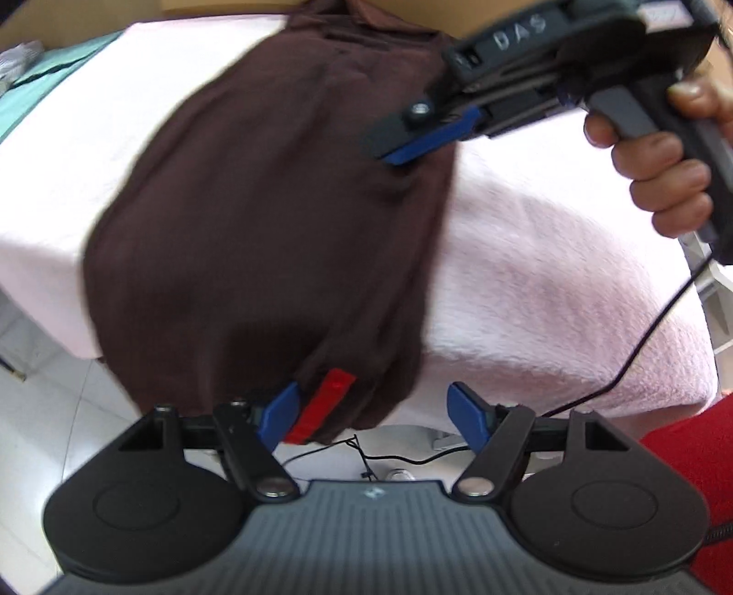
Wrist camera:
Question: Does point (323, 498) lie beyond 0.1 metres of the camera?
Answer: no

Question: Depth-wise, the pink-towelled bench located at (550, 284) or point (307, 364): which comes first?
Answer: point (307, 364)

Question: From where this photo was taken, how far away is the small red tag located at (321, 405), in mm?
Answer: about 141 millimetres

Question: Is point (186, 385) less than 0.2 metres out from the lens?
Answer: yes

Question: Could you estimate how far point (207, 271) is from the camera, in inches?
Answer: about 5.4 inches

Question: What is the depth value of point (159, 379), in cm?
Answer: about 14.9 centimetres

